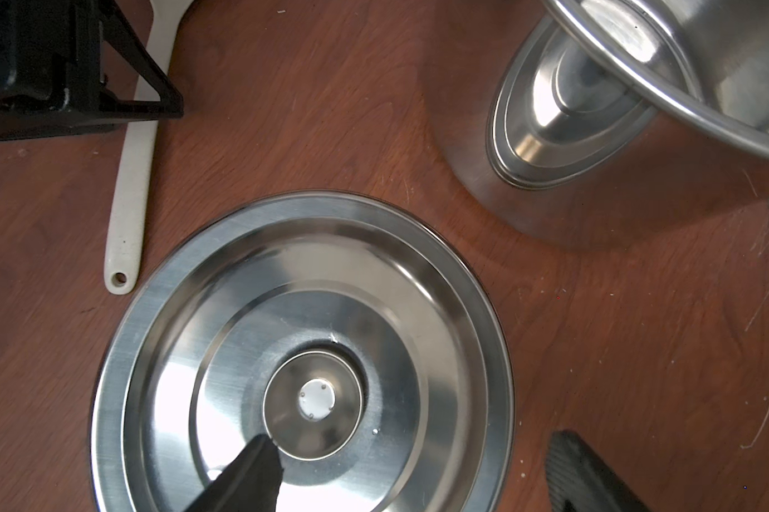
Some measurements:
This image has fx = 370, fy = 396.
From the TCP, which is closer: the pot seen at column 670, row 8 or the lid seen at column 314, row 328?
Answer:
the lid
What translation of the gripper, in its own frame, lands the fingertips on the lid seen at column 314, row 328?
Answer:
left 2.7 inches; down 2.5 inches; forward 5.1 inches
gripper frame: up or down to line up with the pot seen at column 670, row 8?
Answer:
up
